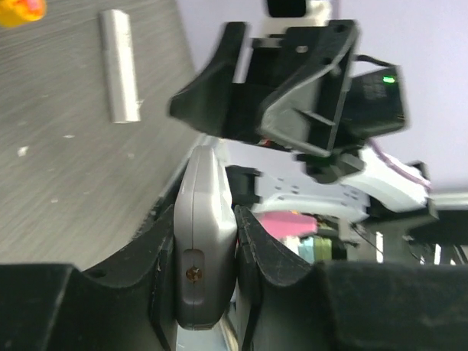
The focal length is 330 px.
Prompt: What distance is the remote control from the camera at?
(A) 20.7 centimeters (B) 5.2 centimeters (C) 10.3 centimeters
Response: C

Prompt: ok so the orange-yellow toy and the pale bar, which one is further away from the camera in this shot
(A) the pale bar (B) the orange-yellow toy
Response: A

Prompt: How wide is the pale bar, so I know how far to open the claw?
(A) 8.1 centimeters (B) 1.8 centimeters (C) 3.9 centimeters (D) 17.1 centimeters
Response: C

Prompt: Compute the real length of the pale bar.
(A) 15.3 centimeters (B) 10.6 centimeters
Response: A

